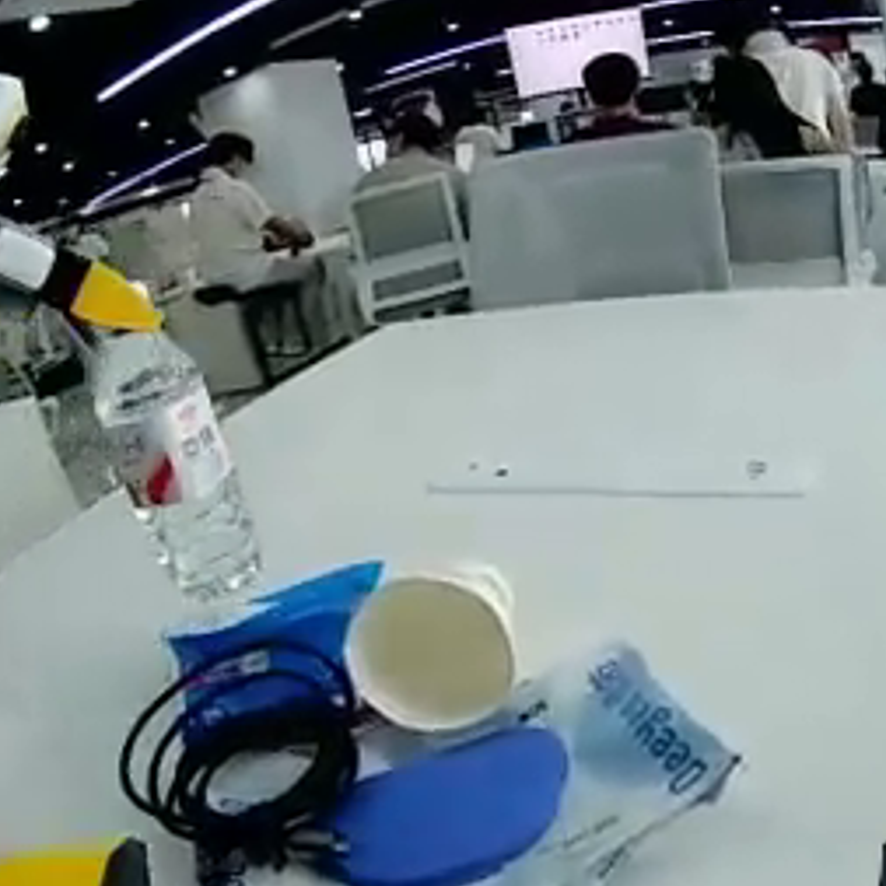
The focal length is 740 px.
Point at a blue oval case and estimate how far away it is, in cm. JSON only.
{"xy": [446, 807], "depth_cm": 29.8}
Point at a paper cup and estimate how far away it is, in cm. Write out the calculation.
Pixel: (432, 646)
Endpoints: (347, 656), (511, 645)
Apparent size = √((511 − 347)² + (656 − 645)²) = 164 px
True size ≈ 7.6 cm
Depth = focal length × true size / apparent size = 740 × 7.6 / 164 = 34.3 cm
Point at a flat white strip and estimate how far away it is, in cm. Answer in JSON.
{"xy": [618, 474], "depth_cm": 57.8}
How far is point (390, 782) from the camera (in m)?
0.32
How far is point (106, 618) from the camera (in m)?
0.55
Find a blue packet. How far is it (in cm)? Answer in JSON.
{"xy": [281, 632], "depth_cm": 39.7}
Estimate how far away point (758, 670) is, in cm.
35.2
